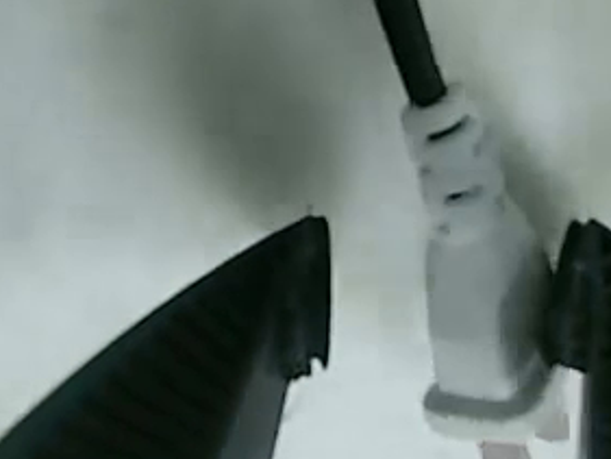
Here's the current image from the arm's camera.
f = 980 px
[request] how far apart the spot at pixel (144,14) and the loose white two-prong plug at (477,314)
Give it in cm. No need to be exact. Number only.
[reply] 5
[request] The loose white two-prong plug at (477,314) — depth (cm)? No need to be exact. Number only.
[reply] 12
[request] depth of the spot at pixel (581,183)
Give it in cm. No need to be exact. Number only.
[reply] 13
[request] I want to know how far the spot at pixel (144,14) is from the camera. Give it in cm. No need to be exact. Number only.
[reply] 11
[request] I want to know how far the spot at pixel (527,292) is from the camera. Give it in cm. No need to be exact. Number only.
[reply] 12
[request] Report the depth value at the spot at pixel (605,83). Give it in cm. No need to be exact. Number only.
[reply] 12
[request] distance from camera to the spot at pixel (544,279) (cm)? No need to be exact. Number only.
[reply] 12
